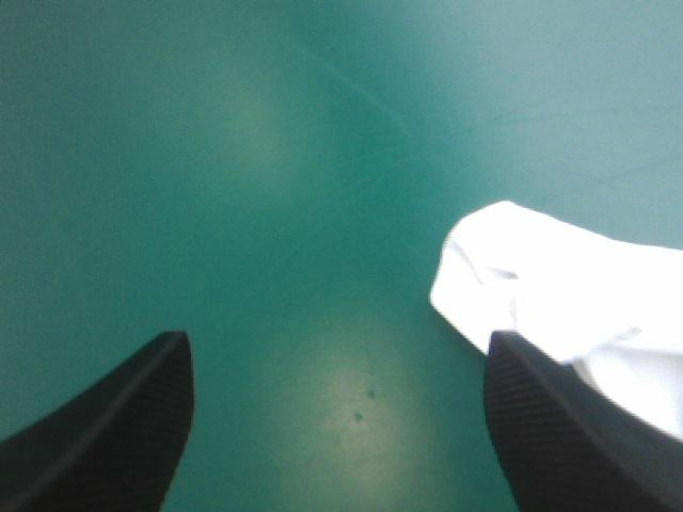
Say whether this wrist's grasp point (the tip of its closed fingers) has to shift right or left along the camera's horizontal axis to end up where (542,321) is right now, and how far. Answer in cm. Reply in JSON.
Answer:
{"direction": "right", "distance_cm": 8.1}

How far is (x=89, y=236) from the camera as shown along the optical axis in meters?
0.354

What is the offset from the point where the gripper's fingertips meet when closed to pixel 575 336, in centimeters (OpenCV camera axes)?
(9.2, 1.0, 8.8)

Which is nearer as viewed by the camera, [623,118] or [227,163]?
[623,118]

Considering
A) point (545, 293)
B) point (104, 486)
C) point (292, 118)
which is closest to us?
point (104, 486)

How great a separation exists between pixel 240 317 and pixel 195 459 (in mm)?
88

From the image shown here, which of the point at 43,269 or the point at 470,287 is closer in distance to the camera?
the point at 470,287

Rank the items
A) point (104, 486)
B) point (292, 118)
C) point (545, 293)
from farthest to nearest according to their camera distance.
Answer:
point (292, 118) → point (545, 293) → point (104, 486)

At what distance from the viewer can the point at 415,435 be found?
0.868 feet

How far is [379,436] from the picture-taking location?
27.0 centimetres

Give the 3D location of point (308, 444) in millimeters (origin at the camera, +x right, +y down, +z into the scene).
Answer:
(-15, 116, 285)

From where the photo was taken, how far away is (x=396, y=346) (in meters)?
0.269

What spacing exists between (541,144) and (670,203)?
0.057 meters

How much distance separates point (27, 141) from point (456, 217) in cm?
31.0

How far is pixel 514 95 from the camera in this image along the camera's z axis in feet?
0.812

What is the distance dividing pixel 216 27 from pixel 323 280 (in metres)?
0.165

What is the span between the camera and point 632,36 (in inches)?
8.97

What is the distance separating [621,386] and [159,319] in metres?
0.252

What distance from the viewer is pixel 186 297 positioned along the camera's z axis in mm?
322

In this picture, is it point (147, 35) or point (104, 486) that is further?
point (147, 35)

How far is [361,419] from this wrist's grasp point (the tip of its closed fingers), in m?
0.168

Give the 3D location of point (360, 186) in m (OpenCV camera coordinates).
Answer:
(0.012, -0.023, 0.278)

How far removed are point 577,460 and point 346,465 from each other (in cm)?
21.8

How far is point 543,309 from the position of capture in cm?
21.5

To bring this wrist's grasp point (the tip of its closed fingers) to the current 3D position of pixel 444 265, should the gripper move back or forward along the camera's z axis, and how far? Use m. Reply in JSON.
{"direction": "forward", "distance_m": 0.128}

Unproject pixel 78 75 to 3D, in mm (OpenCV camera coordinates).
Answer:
(-176, -105, 362)

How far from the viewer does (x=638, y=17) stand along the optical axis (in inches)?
8.93
